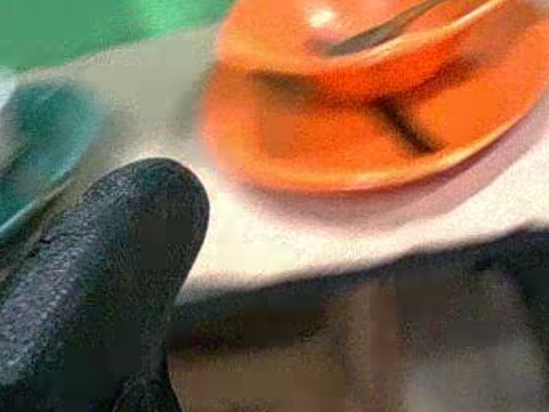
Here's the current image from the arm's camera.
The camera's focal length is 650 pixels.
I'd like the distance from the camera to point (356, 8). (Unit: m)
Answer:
0.436 metres
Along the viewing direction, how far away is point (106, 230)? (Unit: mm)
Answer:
76 millimetres
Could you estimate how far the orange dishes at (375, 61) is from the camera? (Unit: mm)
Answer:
307 millimetres
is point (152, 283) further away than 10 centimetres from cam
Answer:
No
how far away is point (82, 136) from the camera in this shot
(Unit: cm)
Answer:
38.8 centimetres
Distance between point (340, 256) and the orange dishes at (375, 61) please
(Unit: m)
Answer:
0.095 metres
